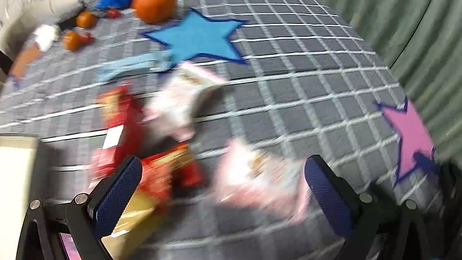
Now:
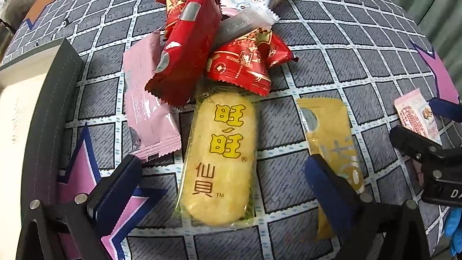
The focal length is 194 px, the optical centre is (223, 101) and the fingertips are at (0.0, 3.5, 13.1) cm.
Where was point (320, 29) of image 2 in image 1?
[249, 122]
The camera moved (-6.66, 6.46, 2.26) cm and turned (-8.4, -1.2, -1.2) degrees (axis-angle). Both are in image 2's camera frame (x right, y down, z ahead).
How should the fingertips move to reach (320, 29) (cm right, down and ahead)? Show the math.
In image 1: (249, 122)
Lens distortion: too large to triangulate
Depth ≈ 16.5 cm
Right of the camera ≈ 9.6 cm
Down from the camera ≈ -7.2 cm
From the fingertips = (right, down, depth) − fingertips = (9.6, -7.2, 16.5) − (0.0, 3.5, 13.1) = (9.6, -10.7, 3.4) cm
Would closing now pinch that exact spot? no
